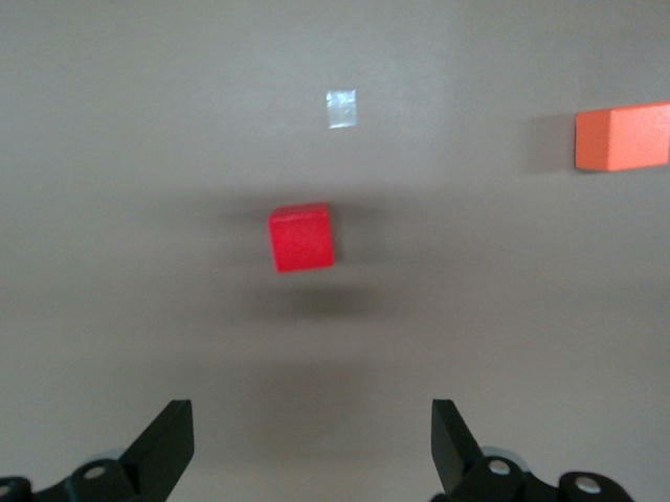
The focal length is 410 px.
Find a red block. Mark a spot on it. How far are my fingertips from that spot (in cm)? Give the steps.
Where the fingertips would meet: pixel (312, 408), depth ≈ 16.4 cm
Red block: pixel (300, 240), depth ≈ 33.1 cm
Forward = object depth - fingertip depth = 33.1 - 16.4 = 16.7 cm
Right of the fingertips ≈ -2.0 cm
Down from the fingertips ≈ -7.5 cm
Distance = √(forward² + right² + down²) = √(16.7² + (-2.0)² + (-7.5)²) = 18.4 cm
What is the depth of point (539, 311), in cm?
40.5
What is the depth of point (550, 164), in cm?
36.7
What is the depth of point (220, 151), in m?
0.36
